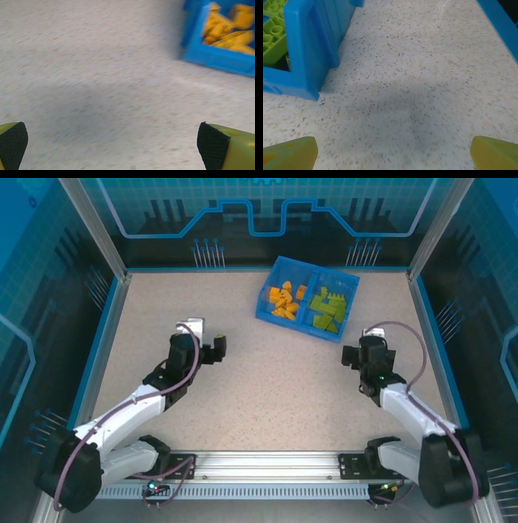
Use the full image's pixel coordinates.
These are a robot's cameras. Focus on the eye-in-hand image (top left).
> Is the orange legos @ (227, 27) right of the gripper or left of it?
Right
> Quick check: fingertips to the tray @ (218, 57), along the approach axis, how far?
201 mm
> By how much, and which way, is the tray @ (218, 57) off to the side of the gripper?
175 mm right
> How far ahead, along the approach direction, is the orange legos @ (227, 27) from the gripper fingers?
295 mm
